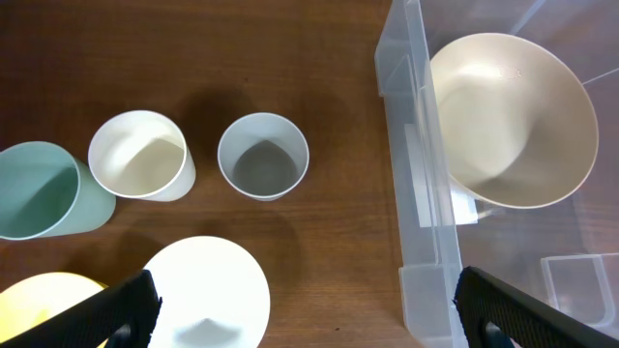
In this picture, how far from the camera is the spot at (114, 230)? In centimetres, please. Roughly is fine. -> 32
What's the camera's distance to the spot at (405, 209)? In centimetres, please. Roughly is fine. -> 33
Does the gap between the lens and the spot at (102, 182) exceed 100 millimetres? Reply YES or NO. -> YES.
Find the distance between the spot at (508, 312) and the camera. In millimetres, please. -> 72
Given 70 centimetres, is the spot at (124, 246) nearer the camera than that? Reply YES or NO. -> YES.
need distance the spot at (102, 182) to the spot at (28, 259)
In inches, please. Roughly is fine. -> 6
